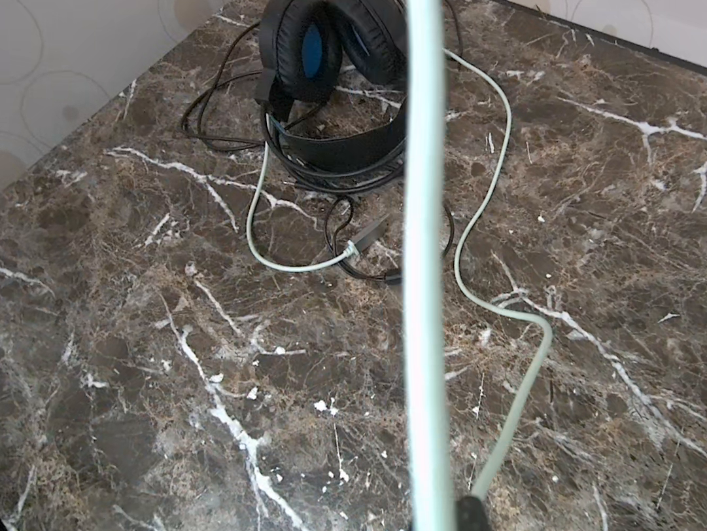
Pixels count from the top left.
- For this image, determine the depth of the black headphones at (x=331, y=45). Measure in millimeters. A rough figure will do.
= 521
- The surface at (x=448, y=516) is how far from the camera? Measure in millimeters. A rough figure will do.
= 81
- The surface at (x=423, y=519) or the surface at (x=648, y=196): which one is farther away from the camera?
= surface at (x=648, y=196)
- How far is the surface at (x=229, y=96) from me, looking through this camera? Measure in millimeters. A rough figure will do.
= 602
- Can you see whether the surface at (x=286, y=189) or the surface at (x=511, y=205) is farther from the camera?
= surface at (x=286, y=189)
